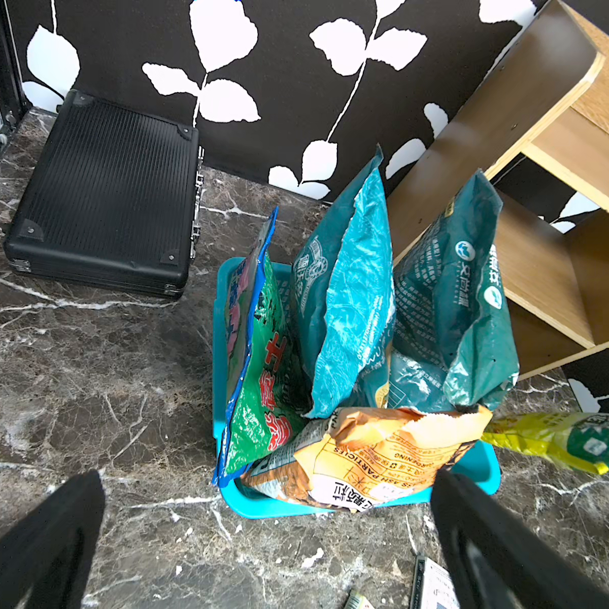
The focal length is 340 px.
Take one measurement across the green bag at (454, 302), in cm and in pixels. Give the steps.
Physical size ≈ 18.6 cm
Edges: (454, 199), (454, 409)
Size in pixels = 409 - 199 = 210 px
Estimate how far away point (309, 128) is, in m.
0.608
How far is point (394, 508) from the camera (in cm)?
44.9
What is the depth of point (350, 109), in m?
0.579
